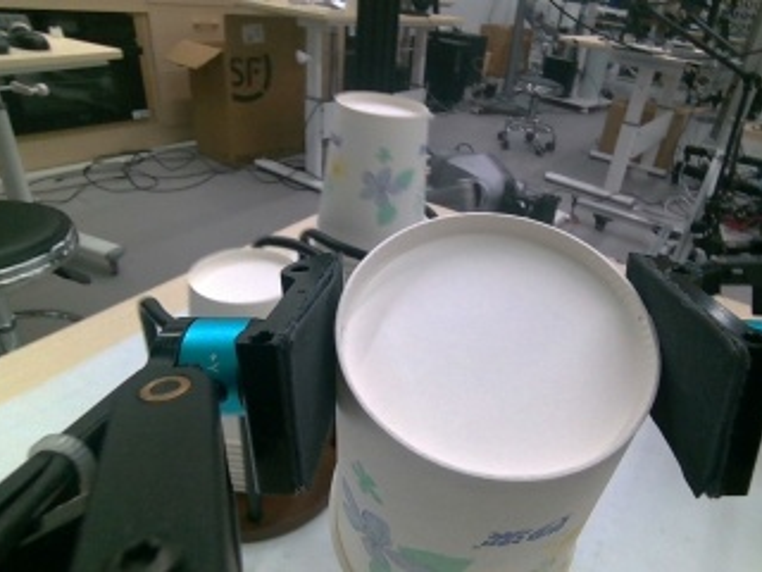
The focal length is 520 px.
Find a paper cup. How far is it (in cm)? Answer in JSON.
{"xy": [498, 349], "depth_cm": 9.1}
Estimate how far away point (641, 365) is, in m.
0.090
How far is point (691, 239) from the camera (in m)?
1.754
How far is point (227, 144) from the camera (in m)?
2.397
